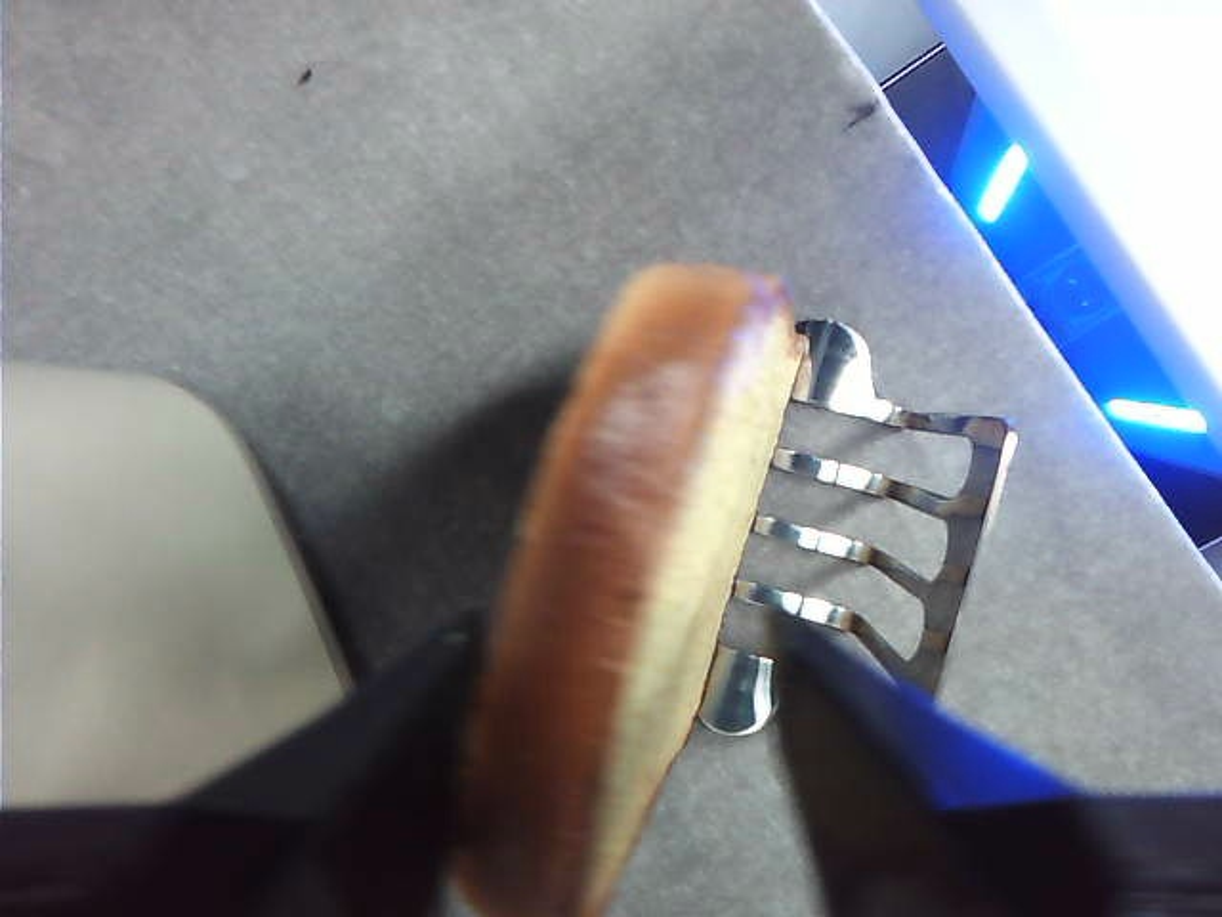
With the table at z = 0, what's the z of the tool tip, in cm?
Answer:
11.8 cm
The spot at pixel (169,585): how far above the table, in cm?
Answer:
7.3 cm
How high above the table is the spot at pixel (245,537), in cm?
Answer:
4.0 cm
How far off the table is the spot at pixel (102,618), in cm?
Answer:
9.5 cm
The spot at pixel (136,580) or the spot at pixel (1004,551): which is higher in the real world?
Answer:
The spot at pixel (136,580)
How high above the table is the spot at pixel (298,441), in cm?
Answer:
0.0 cm
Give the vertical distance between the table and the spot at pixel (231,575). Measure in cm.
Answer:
5.2 cm
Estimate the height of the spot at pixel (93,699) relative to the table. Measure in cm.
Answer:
10.4 cm
